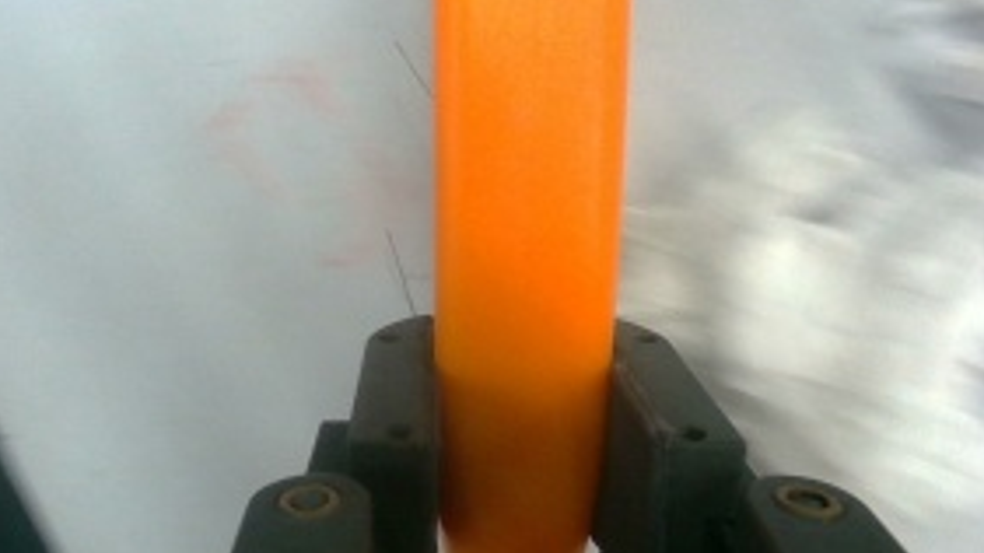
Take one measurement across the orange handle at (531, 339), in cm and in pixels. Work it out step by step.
Physical span ≈ 2.1 cm
Opposite edges: (435, 339), (611, 339)
Apparent span = 611 - 435 = 176 px
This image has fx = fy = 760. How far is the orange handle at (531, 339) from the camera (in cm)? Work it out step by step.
Distance = focal length * physical span / apparent span = 760 * 2.1 / 176 = 9.1 cm
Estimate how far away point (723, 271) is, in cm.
15.4
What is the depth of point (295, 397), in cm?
16.9
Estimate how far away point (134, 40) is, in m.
0.172
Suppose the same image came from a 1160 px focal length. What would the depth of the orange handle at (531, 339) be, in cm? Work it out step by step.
Distance = focal length * physical span / apparent span = 1160 * 2.1 / 176 = 13.8 cm
